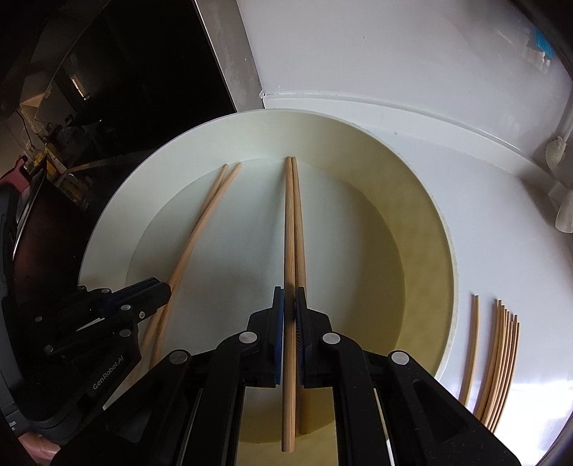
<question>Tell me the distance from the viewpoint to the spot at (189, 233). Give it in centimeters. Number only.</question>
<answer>19.4</answer>
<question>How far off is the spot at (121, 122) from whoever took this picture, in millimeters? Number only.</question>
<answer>257</answer>
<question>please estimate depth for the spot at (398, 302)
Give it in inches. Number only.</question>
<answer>5.5</answer>
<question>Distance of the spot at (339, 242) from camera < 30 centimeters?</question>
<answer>yes</answer>
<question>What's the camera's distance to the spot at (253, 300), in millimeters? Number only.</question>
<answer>158</answer>
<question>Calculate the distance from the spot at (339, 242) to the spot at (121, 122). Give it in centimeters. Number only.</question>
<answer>40.1</answer>
